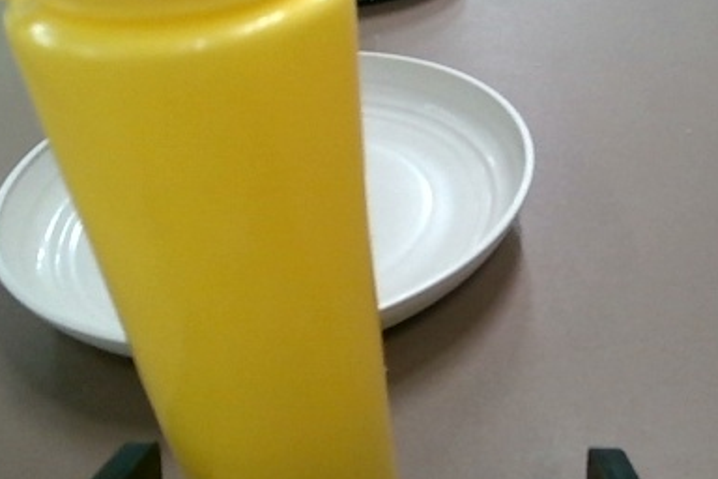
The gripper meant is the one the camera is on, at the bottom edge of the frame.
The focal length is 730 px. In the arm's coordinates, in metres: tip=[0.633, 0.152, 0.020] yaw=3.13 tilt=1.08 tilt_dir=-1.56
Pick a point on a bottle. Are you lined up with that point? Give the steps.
Bottle: at (217, 234)
Spot straight below the gripper: (381, 463)
Error right in the image: about -0.016 m
Error up in the image: about -0.018 m (as if seen from straight overhead; perspective puts the point's pixel above the landing spot)
Image right, in the arm's axes = (cos(yaw), sin(yaw)) = (cos(3.13), sin(3.13)) = (-1.000, 0.012)
Image up, in the arm's axes = (-sin(yaw), cos(yaw)) = (-0.012, -1.000)
Move = error right * image right + error up * image up = -0.016 * (-1.000, 0.012) + (-0.018) * (-0.012, -1.000) = (0.016, 0.018) m
Goal = tip + move = (0.633, 0.152) + (0.016, 0.018) = (0.649, 0.170) m
Distance to move = sqrt(0.016^2 + 0.018^2) = 0.024 m
Lined up (within 0.02 m)? 0.024 >= 0.02, so no
